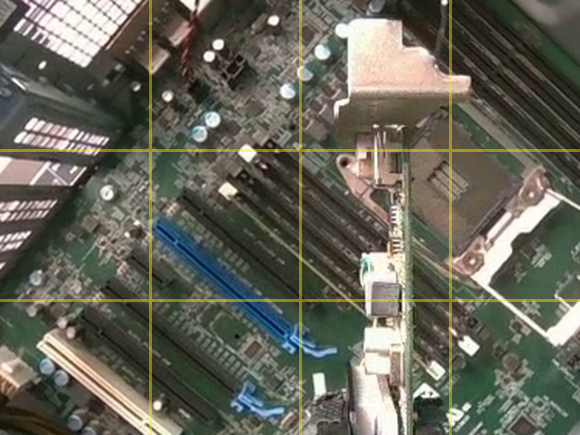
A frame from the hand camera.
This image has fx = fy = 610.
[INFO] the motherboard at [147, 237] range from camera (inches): 12.8
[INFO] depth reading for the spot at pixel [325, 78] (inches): 12.5
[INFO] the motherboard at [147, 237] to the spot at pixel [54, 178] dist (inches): 2.2
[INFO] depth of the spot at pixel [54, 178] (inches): 11.5
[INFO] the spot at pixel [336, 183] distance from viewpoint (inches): 12.5
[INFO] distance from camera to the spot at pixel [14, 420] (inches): 12.1
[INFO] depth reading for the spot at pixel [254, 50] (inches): 12.5
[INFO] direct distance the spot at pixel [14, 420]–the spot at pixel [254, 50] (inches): 8.6
